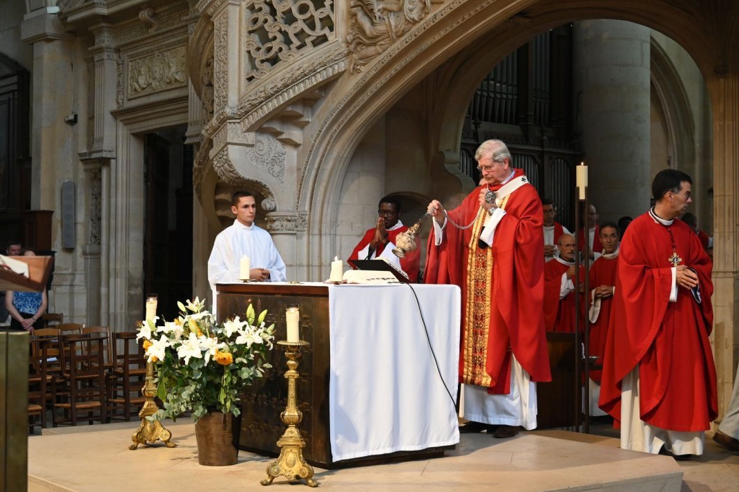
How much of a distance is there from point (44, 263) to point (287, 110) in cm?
622

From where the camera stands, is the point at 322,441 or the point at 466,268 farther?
the point at 466,268

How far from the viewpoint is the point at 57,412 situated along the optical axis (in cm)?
994

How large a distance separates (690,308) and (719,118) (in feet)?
7.39

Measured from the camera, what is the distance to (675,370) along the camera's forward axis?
5891 millimetres

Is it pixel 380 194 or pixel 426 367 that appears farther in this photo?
pixel 380 194

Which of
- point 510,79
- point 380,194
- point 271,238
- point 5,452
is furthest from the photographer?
point 510,79

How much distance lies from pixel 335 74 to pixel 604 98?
5.27 m

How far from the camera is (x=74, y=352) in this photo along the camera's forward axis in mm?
8099

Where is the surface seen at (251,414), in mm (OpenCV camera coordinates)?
(-609, 869, 5302)

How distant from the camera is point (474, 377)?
19.4 feet

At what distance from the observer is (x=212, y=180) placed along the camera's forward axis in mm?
9440

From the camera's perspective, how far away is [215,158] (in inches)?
341

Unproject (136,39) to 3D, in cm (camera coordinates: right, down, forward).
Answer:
(-312, -277, 1372)

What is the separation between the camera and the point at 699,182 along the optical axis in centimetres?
1318

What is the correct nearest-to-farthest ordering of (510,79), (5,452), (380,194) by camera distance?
(5,452)
(380,194)
(510,79)

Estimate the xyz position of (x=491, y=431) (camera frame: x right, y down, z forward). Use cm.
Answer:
(72, 109, 604)

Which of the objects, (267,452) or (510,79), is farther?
(510,79)

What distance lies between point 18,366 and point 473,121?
406 inches

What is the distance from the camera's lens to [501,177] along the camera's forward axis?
6065 millimetres

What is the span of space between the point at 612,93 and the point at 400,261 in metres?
6.24

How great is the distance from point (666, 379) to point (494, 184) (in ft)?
4.90

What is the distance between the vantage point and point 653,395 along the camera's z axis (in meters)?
5.88
